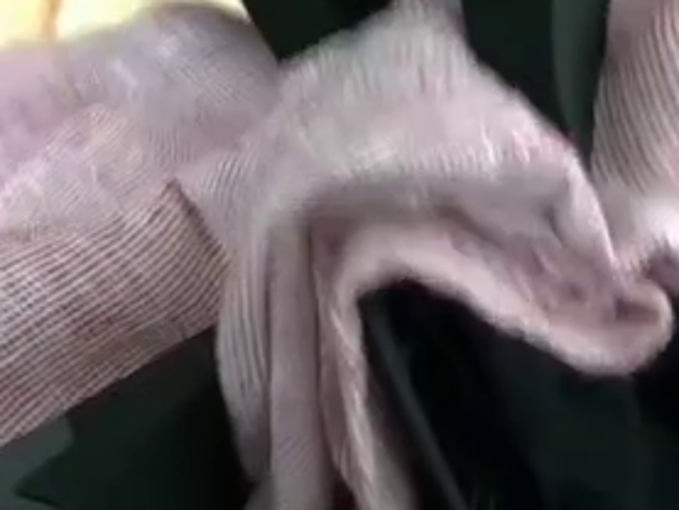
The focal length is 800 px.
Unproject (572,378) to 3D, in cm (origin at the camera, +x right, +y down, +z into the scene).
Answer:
(2.5, 1.3, 8.2)

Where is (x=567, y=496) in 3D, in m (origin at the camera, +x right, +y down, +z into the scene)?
(0.026, 0.027, 0.088)

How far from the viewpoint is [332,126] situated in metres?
0.072

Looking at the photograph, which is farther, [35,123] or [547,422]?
[35,123]

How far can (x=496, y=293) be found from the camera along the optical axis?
7.3 cm

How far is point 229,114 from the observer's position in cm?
9.5

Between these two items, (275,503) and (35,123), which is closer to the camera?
(275,503)

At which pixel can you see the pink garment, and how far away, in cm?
(415,165), 6.7 cm

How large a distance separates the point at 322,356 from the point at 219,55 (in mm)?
43

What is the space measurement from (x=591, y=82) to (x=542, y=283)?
21 mm

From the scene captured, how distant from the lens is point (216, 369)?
0.293 feet

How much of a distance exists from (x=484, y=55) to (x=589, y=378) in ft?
0.118

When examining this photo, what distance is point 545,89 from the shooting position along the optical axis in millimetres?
71

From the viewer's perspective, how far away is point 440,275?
70 mm

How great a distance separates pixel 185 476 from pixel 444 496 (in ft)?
0.085

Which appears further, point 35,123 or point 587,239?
point 35,123

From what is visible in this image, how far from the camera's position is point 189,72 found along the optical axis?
100mm

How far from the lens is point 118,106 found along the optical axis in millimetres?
102
